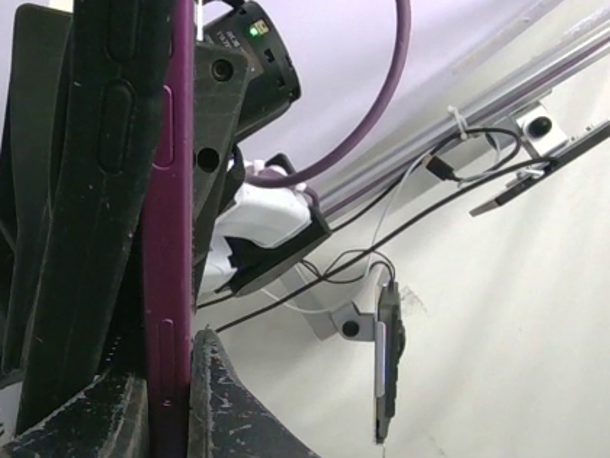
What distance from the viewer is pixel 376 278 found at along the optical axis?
90.4cm

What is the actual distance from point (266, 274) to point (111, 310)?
50.4cm

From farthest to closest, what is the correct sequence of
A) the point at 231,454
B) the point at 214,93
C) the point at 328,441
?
the point at 328,441
the point at 214,93
the point at 231,454

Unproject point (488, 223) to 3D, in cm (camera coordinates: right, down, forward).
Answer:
(30.6, -0.8, 113.2)

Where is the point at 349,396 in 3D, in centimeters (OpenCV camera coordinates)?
(9.0, 35.5, 134.1)

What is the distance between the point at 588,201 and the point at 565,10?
413 mm

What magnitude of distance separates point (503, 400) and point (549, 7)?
931mm

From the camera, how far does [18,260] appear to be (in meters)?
0.177

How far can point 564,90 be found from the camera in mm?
996

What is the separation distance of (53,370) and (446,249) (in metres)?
1.083

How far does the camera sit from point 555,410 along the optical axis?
1.547 m

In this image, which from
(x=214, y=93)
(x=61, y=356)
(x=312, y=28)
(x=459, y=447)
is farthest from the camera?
(x=459, y=447)

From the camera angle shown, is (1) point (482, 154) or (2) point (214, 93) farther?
(1) point (482, 154)

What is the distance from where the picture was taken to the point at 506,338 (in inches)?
52.95

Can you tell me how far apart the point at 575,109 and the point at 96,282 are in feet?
3.430

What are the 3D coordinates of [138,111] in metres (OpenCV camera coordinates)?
(-0.024, -0.017, 0.087)

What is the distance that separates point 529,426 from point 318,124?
3.564 ft

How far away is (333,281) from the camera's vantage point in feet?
2.926

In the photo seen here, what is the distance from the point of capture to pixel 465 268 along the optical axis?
1191 mm

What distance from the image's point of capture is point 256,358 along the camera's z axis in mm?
1191

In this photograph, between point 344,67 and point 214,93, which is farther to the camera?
point 344,67

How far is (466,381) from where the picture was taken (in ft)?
4.635
